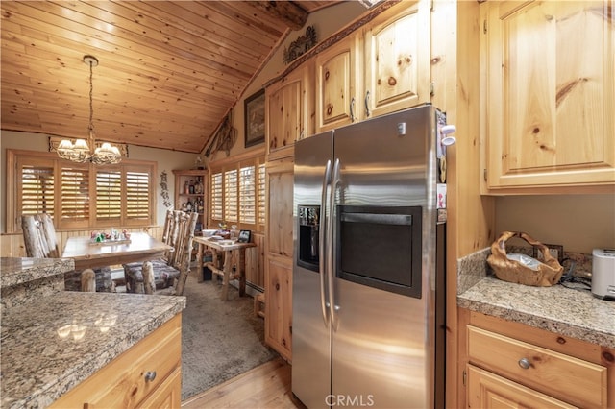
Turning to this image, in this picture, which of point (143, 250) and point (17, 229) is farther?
point (17, 229)

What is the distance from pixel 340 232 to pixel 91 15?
3390mm

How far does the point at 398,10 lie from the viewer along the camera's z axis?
1.37 meters

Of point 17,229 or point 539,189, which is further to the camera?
point 17,229

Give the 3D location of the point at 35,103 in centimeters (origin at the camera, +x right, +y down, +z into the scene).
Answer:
(-369, -137, 362)

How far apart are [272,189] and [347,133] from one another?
3.18 ft

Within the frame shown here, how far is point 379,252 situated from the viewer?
126cm

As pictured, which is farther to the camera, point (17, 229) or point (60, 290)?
point (17, 229)

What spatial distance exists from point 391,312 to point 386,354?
206 millimetres

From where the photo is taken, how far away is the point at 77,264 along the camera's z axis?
2.38 m

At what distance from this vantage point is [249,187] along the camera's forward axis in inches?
159

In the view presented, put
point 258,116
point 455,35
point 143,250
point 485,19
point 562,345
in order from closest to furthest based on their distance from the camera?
point 562,345 < point 455,35 < point 485,19 < point 143,250 < point 258,116

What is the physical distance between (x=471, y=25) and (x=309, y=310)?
175 cm

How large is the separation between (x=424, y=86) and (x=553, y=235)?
110 centimetres

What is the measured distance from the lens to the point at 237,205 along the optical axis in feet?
14.2

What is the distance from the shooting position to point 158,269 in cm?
301

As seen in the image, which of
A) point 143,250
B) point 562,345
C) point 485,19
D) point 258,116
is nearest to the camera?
point 562,345

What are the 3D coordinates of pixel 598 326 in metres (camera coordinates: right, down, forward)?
(0.98, 0.41, 0.90)

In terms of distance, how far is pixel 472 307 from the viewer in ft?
3.75

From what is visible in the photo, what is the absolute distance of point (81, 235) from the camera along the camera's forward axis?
4430mm

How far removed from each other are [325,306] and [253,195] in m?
2.73

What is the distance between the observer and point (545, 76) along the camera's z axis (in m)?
1.25

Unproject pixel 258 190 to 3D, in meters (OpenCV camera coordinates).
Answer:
(-0.69, -0.20, 3.79)
